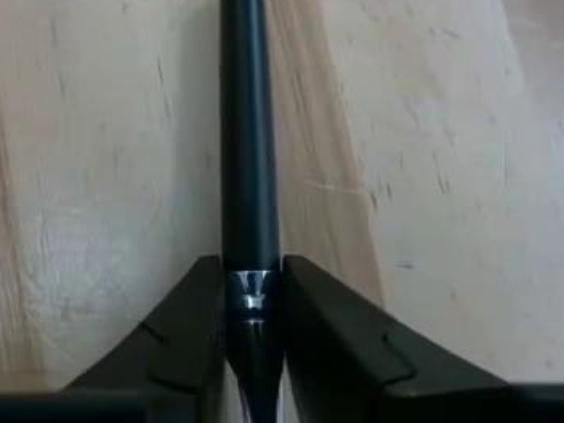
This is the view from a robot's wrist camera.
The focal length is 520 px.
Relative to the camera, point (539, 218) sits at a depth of 12.5 centimeters.
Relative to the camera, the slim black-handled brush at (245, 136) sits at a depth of 10.8 centimeters.
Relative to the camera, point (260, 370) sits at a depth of 9.9 centimeters.
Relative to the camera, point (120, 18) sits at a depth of 11.5 centimeters.
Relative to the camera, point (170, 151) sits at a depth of 11.3 centimeters.
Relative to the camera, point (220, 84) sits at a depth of 11.3 centimeters.
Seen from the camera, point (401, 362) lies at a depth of 6.6 centimeters.
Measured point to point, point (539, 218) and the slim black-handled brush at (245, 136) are 6.9 centimeters apart.
